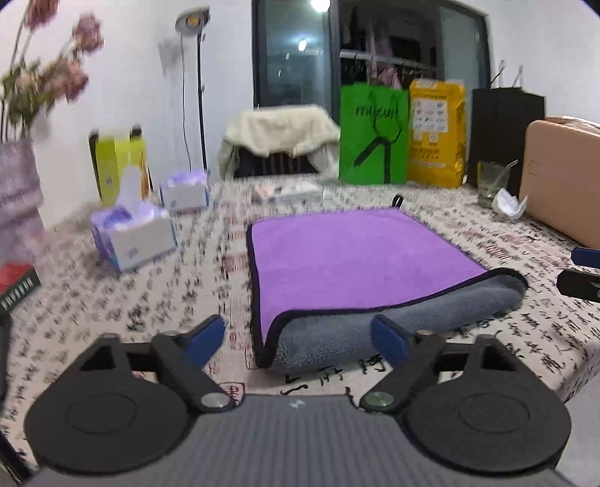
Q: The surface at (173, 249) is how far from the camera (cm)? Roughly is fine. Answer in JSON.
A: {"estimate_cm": 37}
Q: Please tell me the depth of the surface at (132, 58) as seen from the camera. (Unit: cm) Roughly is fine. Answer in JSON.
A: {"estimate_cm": 93}
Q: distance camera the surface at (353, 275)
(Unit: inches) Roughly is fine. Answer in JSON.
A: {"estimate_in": 12}
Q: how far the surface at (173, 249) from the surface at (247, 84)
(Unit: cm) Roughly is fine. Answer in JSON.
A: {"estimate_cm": 182}
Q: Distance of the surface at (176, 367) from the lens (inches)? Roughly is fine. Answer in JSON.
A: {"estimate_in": 3}
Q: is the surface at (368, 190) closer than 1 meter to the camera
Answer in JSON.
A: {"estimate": true}
